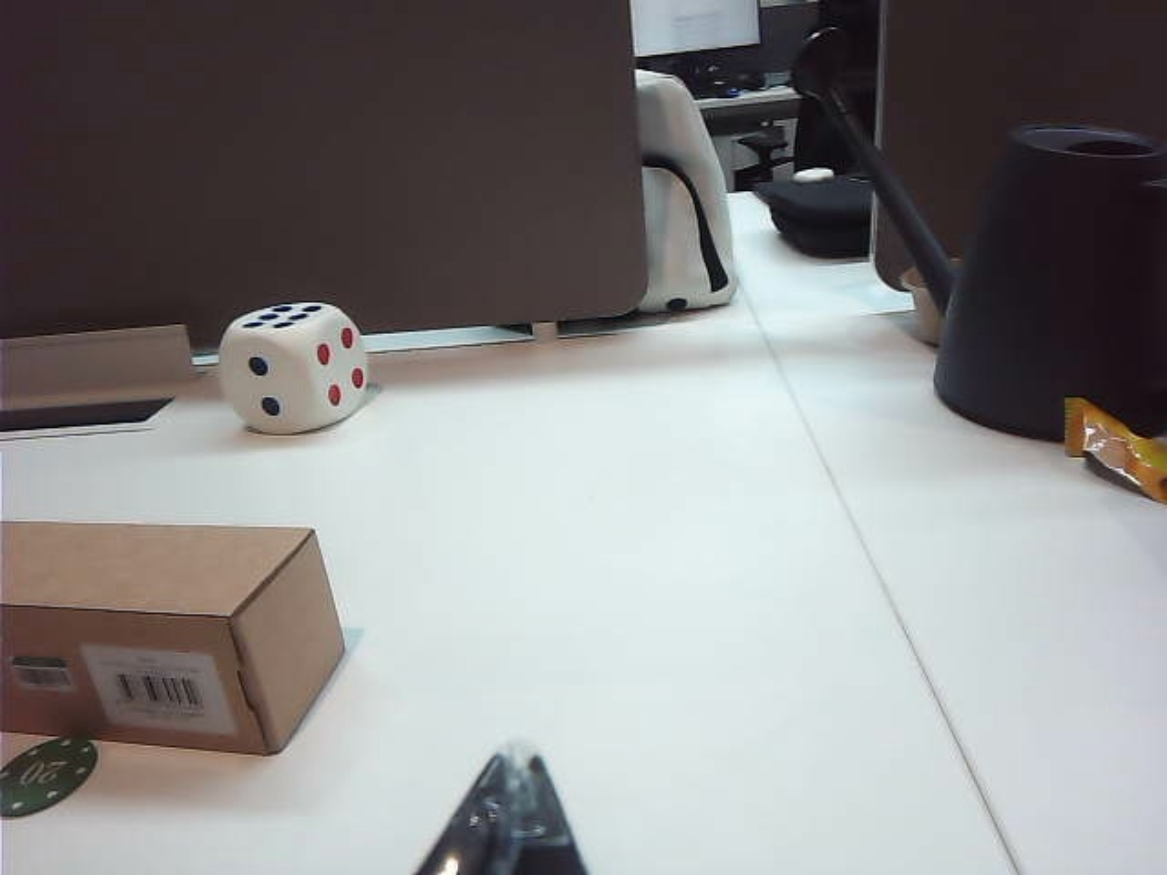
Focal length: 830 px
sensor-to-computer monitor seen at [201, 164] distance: 70 cm.
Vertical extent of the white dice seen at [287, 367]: 8 cm.
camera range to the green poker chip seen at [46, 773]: 33 cm.
